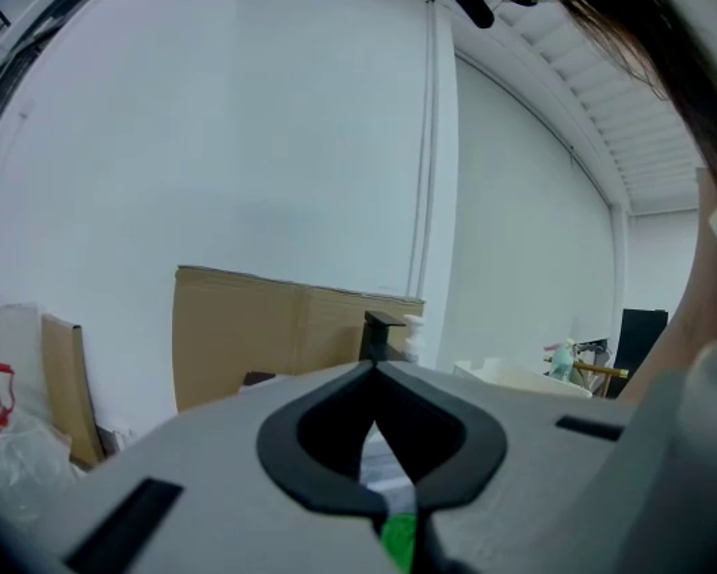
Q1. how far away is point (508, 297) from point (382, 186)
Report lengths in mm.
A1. 965

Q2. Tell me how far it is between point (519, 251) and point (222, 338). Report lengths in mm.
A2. 1407

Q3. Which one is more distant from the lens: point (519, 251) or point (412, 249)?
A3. point (519, 251)

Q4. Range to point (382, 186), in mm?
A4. 521

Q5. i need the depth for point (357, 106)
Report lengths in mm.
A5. 478

